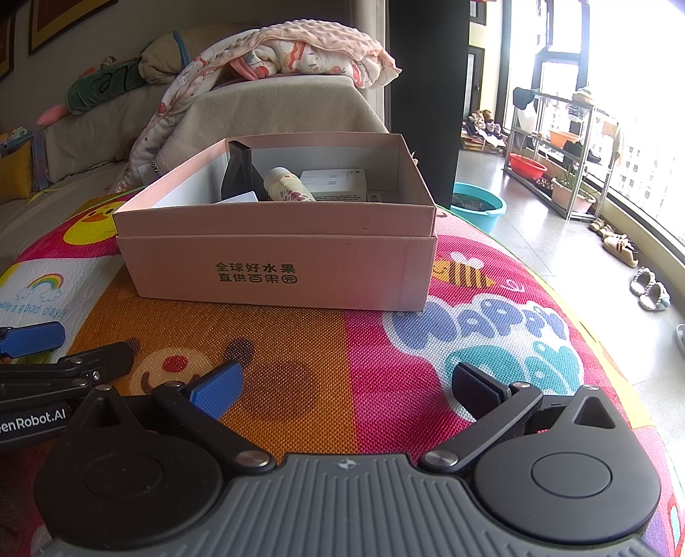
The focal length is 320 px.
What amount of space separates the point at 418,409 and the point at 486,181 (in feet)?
7.55

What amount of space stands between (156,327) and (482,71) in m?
3.87

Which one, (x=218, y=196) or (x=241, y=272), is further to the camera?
(x=218, y=196)

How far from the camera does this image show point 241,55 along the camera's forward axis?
37.3 cm

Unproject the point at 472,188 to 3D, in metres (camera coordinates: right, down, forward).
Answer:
(0.627, -0.495, 1.443)

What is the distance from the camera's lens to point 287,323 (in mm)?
183

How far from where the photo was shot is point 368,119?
400mm

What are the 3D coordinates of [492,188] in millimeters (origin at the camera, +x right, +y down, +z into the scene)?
(1010, -688, 1961)

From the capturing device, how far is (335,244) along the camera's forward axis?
0.536 feet

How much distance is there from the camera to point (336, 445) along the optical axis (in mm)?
124

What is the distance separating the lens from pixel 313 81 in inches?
15.10

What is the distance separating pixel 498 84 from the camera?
9.169ft

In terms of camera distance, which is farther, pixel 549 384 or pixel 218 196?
pixel 218 196

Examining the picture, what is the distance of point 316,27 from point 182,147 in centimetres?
28.4

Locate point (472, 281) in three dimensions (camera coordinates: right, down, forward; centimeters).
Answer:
(8.9, -0.5, 21.4)

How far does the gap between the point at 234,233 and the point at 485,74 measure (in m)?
3.84

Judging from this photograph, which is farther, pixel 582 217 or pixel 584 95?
pixel 582 217

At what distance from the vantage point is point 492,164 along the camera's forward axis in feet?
8.07

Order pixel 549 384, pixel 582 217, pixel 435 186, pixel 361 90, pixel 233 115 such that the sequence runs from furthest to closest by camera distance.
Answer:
pixel 582 217 → pixel 435 186 → pixel 361 90 → pixel 233 115 → pixel 549 384

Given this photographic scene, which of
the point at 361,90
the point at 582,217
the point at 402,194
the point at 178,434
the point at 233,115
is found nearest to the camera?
the point at 178,434

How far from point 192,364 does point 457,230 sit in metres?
0.24

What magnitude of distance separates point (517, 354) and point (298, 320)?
130 millimetres

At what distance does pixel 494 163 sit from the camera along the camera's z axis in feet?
8.16
